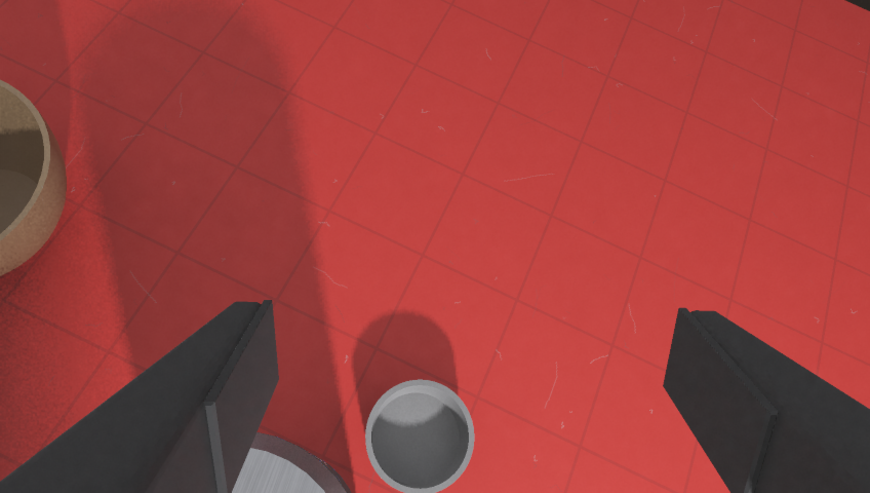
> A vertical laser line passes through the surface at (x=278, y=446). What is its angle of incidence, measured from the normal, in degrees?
45°
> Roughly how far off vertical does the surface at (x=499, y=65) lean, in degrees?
90°
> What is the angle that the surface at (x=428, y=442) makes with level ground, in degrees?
0°
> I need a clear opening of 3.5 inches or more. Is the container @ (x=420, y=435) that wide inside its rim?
no
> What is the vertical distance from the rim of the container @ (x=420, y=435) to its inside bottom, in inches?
0.6 inches
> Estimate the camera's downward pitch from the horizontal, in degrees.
67°
